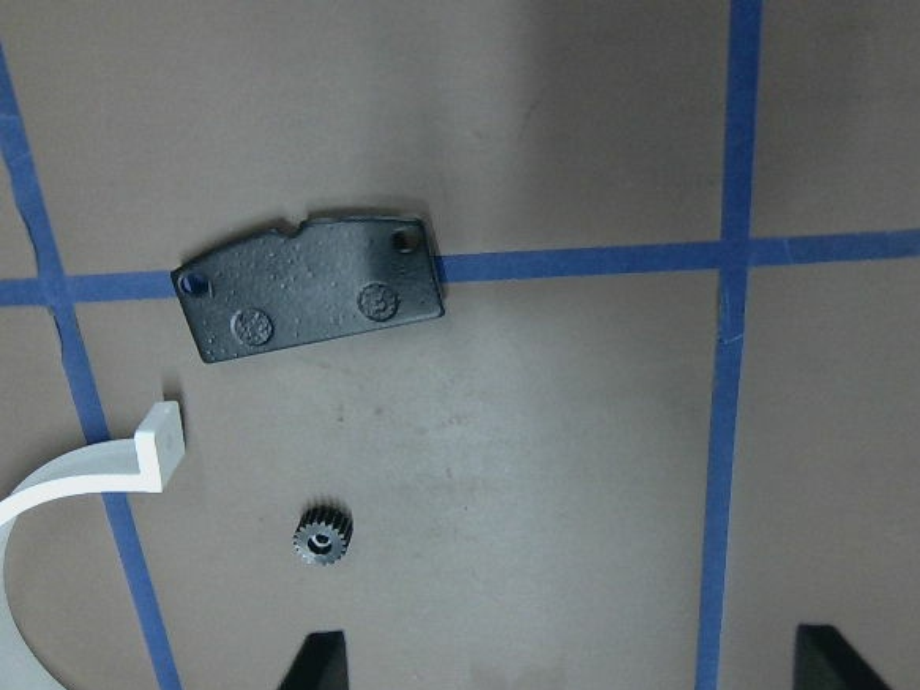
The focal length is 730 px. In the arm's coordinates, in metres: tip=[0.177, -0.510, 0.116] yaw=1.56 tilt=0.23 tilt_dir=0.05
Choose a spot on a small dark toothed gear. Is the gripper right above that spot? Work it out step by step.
Small dark toothed gear: at (324, 529)
Where the gripper would land: (537, 417)
Offset right in the image ~ -0.085 m
Offset up in the image ~ -0.042 m
Image right, in the arm's axes = (cos(yaw), sin(yaw)) = (cos(1.56), sin(1.56)) = (0.011, 1.000)
Image up, in the arm's axes = (-sin(yaw), cos(yaw)) = (-1.000, 0.011)
Move = offset right * image right + offset up * image up = -0.085 * (0.011, 1.000) + (-0.042) * (-1.000, 0.011) = (0.041, -0.085) m
Target = tip + move = (0.177, -0.510) + (0.041, -0.085) = (0.218, -0.595) m
Length of the move = sqrt(0.041**2 + (-0.085)**2) = 0.094 m
Lined up (within 0.02 m)? 0.094 >= 0.02, so no
